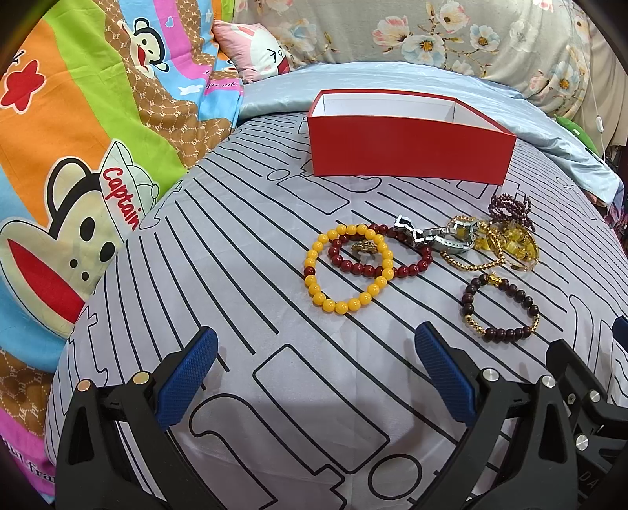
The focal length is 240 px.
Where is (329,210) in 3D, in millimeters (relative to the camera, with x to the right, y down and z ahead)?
(13, -38, 204)

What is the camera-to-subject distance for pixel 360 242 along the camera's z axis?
0.564 ft

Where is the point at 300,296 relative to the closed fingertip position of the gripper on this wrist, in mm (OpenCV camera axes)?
(-9, -9, 19)

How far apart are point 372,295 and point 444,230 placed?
0.074 m

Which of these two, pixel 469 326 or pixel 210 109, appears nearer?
pixel 469 326

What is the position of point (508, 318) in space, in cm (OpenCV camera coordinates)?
(12.8, 4.2, 11.7)

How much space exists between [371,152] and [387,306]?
152 mm

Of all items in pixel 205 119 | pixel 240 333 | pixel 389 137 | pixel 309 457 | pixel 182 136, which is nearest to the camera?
pixel 309 457

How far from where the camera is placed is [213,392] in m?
0.110

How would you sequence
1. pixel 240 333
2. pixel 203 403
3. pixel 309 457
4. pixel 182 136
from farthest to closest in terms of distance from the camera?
pixel 182 136 > pixel 240 333 > pixel 203 403 > pixel 309 457

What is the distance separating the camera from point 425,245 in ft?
0.526

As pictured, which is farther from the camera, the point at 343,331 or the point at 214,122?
the point at 214,122

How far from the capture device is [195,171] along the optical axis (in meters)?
0.294

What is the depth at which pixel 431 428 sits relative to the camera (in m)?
0.085

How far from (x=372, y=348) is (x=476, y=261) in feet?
0.344

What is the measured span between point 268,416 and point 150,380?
6.4 cm

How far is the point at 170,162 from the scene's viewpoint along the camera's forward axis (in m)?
0.315

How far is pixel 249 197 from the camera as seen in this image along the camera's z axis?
9.02 inches

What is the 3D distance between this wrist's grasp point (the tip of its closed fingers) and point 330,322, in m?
0.011

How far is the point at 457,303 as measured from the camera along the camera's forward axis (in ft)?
0.432

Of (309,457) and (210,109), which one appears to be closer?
(309,457)

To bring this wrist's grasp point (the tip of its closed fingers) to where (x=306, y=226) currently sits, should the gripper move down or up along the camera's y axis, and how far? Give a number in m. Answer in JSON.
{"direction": "up", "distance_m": 0.057}

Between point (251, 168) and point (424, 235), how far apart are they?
213mm

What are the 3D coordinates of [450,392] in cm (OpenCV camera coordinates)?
(5.1, 5.1, 6.8)

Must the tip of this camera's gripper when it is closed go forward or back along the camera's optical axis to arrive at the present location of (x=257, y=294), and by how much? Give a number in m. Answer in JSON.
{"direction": "forward", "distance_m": 0.023}

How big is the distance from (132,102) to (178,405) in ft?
1.381

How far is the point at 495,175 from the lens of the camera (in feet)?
0.672
